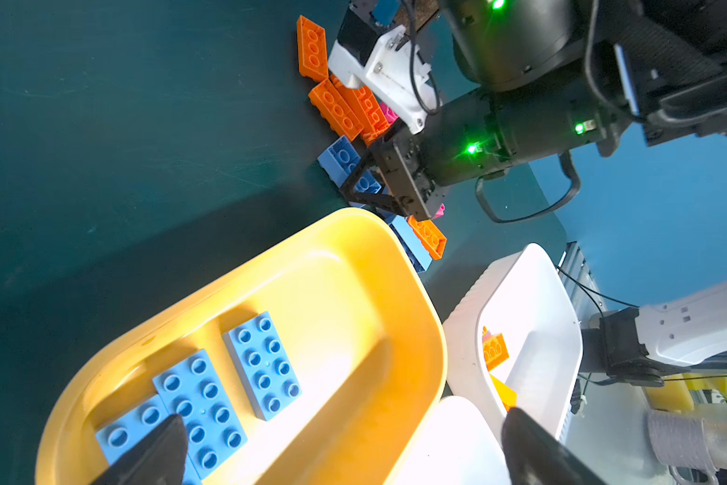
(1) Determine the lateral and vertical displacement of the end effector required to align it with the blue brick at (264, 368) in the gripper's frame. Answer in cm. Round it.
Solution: To center the blue brick at (264, 368) on the tool axis, the gripper moves 5 cm left and 8 cm down.
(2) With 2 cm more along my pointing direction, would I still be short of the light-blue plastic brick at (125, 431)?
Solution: yes
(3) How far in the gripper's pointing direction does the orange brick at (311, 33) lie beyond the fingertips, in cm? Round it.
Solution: Projected onto the approach axis, the distance from the fingertips to the orange brick at (311, 33) comes to 34 cm.
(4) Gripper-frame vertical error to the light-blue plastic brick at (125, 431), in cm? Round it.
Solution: For the arm to point straight at the light-blue plastic brick at (125, 431), its up/down shift in the gripper's own frame is 7 cm down.
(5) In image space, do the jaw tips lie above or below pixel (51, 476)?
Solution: The jaw tips appear above pixel (51, 476) in the picture.
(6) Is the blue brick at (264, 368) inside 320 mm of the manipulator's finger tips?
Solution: yes
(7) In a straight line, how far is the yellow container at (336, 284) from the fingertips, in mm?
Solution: The yellow container at (336, 284) lies roughly 200 mm from the fingertips.
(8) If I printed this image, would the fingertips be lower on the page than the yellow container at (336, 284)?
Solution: Yes.
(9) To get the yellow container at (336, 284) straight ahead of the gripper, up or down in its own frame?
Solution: To aim directly at the yellow container at (336, 284), the end effector must shift, in its own frame, down.
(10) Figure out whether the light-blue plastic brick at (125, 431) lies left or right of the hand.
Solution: To bring the tool in line with the light-blue plastic brick at (125, 431), nudge it left.
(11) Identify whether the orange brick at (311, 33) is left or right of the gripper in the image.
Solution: To bring the tool in line with the orange brick at (311, 33), nudge it left.
